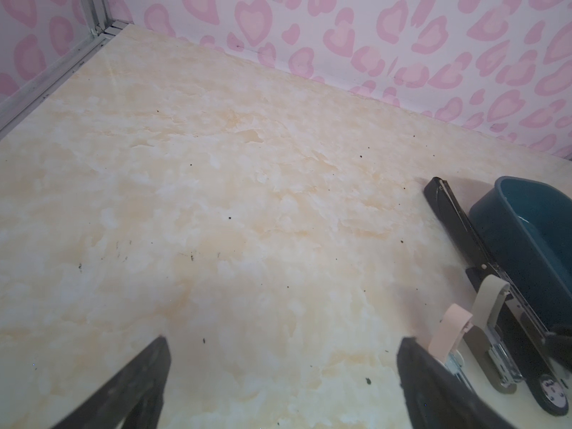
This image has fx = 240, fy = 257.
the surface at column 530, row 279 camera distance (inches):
12
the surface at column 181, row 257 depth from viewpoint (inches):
10
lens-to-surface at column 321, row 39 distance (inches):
19
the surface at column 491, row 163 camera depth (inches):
21
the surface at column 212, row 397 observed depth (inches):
7
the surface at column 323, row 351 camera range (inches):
9
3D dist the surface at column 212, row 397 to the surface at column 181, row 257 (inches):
5
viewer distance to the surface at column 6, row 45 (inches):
13
